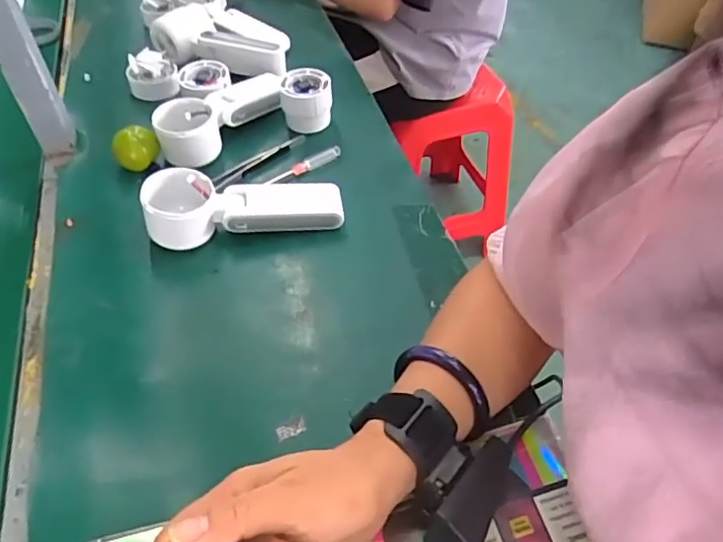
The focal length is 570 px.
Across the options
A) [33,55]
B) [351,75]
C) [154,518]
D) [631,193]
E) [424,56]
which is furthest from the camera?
[424,56]

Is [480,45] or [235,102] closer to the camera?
[235,102]

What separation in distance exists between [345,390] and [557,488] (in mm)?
156

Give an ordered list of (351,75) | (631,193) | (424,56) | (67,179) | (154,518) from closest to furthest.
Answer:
(631,193) < (154,518) < (67,179) < (351,75) < (424,56)

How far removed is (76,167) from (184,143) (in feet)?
0.404

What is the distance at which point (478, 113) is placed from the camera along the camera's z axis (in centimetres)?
113.2

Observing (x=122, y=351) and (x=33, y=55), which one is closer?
(x=122, y=351)

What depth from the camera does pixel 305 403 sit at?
416 millimetres

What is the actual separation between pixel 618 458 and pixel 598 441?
1.2cm

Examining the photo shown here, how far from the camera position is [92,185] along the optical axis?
1.858ft

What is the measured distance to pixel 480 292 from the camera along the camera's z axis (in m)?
0.398

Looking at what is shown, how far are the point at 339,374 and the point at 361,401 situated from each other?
27mm

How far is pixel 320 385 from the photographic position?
0.424 meters

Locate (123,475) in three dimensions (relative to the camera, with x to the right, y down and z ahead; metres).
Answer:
(-0.154, 0.133, 0.386)

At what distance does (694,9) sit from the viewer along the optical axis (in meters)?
1.997

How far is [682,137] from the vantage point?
0.662 feet

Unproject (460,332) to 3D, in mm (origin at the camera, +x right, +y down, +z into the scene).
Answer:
(67, 41, 388)

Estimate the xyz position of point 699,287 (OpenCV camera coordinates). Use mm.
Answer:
(136, 7, 226)

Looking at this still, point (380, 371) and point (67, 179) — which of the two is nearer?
point (380, 371)

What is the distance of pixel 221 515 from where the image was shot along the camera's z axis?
0.266 metres

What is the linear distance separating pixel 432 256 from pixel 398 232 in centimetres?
4.4

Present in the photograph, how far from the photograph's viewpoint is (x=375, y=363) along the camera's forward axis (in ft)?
1.423
